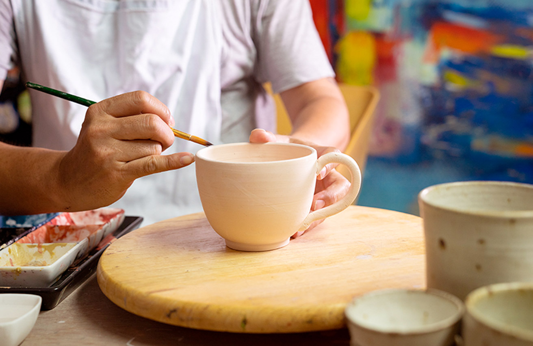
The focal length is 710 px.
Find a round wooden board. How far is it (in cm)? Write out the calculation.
Location: (262, 280)
Endpoints: (100, 286), (422, 259)
Apparent size = √((422 - 100)² + (286 - 259)²) = 323 px
True size ≈ 25.4 cm
Distance from the camera = focal length × true size / apparent size = 710 × 25.4 / 323 = 55.8 cm
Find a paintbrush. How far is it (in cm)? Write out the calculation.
Location: (92, 102)
Endpoints: (26, 83), (211, 144)
Apparent size = √((211 - 26)² + (144 - 83)²) = 195 px
True size ≈ 18.0 cm
Distance from the camera = focal length × true size / apparent size = 710 × 18.0 / 195 = 65.5 cm
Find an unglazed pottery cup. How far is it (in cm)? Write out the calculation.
Location: (265, 191)
Endpoints: (200, 197), (360, 182)
Apparent size = √((360 - 200)² + (197 - 182)²) = 161 px
True size ≈ 13.2 cm
Distance from the camera = focal length × true size / apparent size = 710 × 13.2 / 161 = 58.2 cm
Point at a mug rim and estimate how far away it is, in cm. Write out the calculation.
Location: (419, 329)
Endpoints: (344, 313), (464, 311)
Apparent size = √((464 - 344)² + (313 - 311)²) = 120 px
True size ≈ 7.1 cm
Distance from the camera = focal length × true size / apparent size = 710 × 7.1 / 120 = 42.0 cm
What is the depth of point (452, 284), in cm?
45.6
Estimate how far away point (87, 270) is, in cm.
61.9
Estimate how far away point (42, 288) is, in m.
0.564
